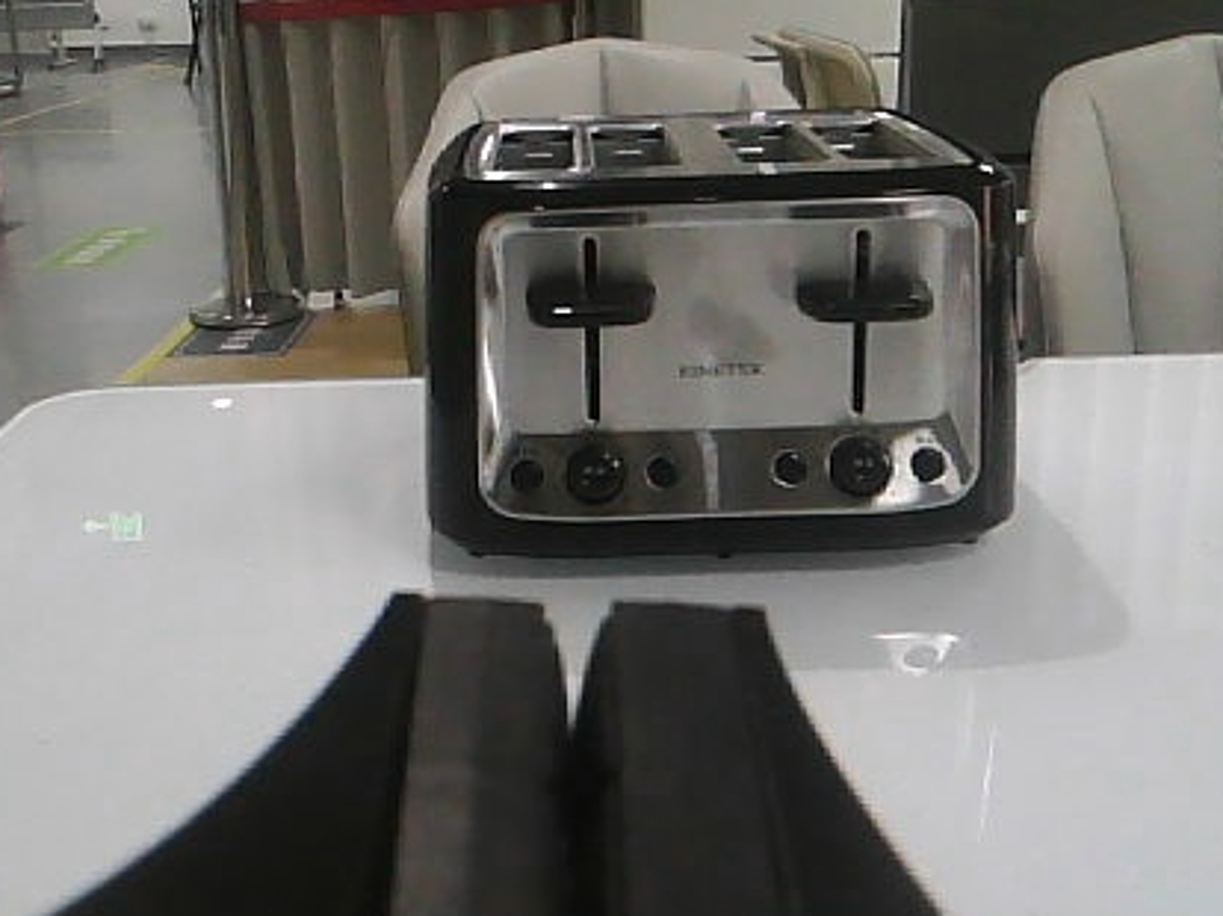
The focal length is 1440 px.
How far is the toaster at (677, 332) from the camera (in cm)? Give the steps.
Real size: about 25.3 cm
Endpoints: (426, 339), (1011, 325)
Size in the image = sqrt((1011 - 426)^2 + (339 - 325)^2) = 585 px
Depth = focal length * real size / size in the image = 1440 * 25.3 / 585 = 62.3 cm
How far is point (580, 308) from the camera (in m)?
0.602
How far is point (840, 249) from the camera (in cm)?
60.9
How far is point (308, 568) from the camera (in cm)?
66.4
